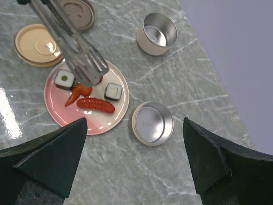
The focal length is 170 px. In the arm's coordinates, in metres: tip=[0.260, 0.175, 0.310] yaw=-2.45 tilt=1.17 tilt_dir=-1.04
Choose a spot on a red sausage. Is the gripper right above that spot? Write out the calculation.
Red sausage: pixel (95, 104)
Going straight down, the gripper lands at: (96, 138)
Error right in the image ≈ -0.010 m
Error up in the image ≈ 0.079 m
Image right, in the arm's axes = (cos(yaw), sin(yaw)) = (cos(-2.45), sin(-2.45)) = (-0.770, -0.638)
Image up, in the arm's axes = (-sin(yaw), cos(yaw)) = (0.638, -0.770)
Move = error right × image right + error up × image up = -0.010 × (-0.770, -0.638) + 0.079 × (0.638, -0.770) = (0.058, -0.054) m
New position = tip + move = (0.260, 0.175) + (0.058, -0.054) = (0.318, 0.121) m
Length of the move = √(0.058² + (-0.054)²) = 0.079 m
Lined up (within 0.02 m)? 0.079 ≥ 0.02, so no
